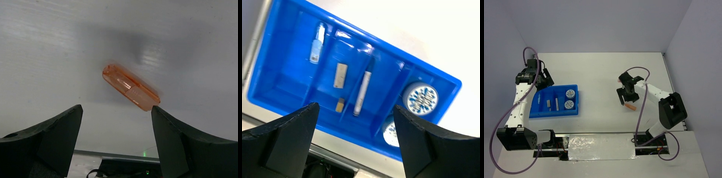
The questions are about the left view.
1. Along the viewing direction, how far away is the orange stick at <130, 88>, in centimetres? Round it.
18 centimetres
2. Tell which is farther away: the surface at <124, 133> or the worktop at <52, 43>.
the surface at <124, 133>
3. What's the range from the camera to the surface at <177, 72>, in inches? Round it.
7 inches
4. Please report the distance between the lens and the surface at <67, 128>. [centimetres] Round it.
11 centimetres
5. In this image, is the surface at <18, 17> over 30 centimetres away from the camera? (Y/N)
N
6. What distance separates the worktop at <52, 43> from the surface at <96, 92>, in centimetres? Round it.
8 centimetres
